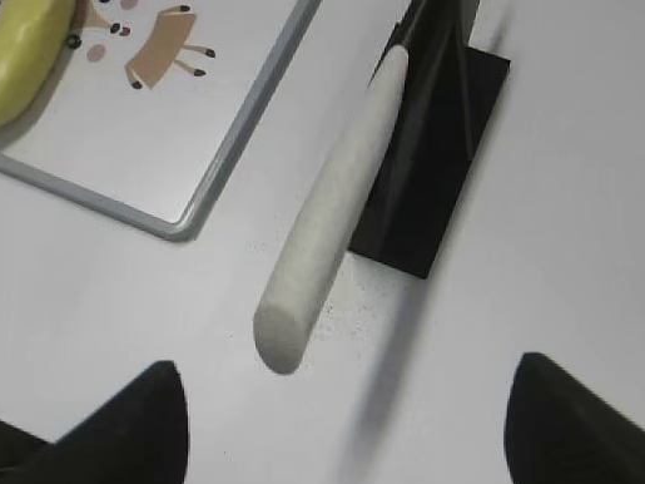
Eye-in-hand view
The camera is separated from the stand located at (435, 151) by 0.356 meters.
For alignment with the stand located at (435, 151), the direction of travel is right.
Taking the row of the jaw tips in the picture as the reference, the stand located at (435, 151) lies above it.
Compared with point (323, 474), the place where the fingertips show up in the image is higher.
